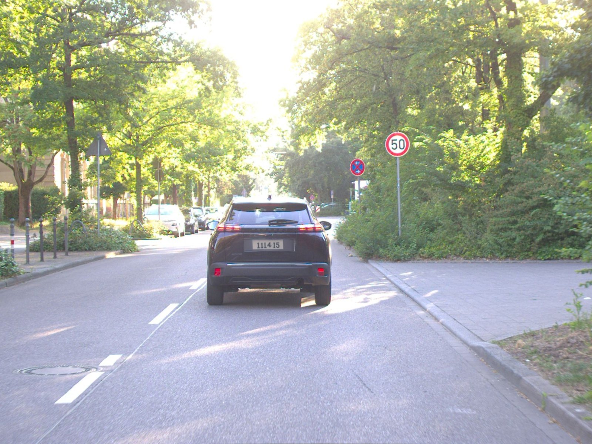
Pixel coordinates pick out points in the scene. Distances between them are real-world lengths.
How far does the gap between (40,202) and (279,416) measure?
6846 cm

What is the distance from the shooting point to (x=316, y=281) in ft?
61.5

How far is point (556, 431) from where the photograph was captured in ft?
27.8

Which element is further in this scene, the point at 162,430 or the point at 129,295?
the point at 129,295

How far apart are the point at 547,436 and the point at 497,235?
66.8ft

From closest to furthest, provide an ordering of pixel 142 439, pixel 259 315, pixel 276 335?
pixel 142 439 < pixel 276 335 < pixel 259 315

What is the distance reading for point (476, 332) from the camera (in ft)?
46.5

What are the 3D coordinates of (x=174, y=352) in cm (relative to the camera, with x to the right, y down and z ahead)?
(-121, 130, 1267)

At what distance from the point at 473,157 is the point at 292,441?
23.4 meters

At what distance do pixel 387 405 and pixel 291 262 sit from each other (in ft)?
24.7

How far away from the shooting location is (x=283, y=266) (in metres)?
16.9

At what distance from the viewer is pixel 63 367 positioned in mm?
11781

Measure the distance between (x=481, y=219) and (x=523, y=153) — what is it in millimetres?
2145

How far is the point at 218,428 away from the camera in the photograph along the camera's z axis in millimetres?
8626

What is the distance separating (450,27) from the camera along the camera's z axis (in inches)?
1346

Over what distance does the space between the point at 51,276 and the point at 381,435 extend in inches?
708

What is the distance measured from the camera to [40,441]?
8.26m

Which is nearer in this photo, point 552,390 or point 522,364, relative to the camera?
point 552,390

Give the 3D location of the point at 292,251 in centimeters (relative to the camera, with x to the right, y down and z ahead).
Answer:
(-5, 40, 1703)

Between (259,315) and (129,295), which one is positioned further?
(129,295)

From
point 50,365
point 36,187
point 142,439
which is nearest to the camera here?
point 142,439

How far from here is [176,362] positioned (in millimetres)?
12120

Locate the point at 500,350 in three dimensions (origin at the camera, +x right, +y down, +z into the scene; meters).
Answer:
(1.95, 1.22, 12.04)
